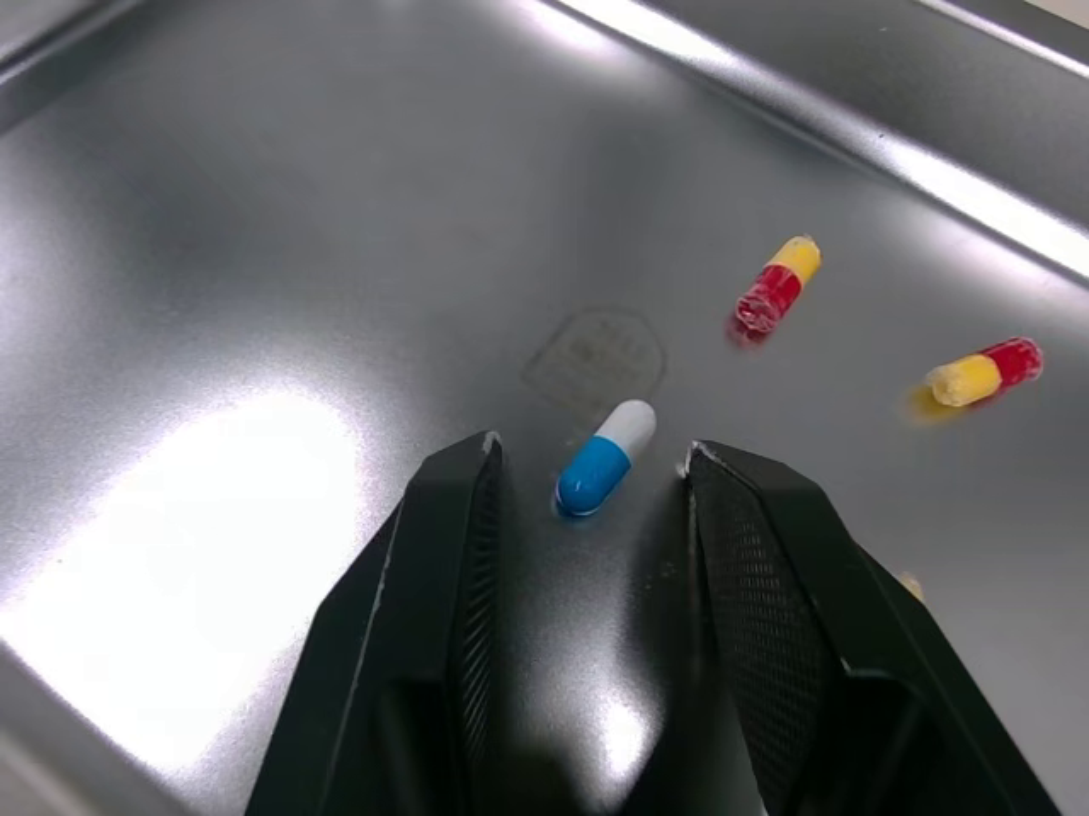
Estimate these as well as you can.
Input: Camera distance of the pinched capsule seen at (x=974, y=378) (inches)? Roughly is fine.
Output: 4 in.
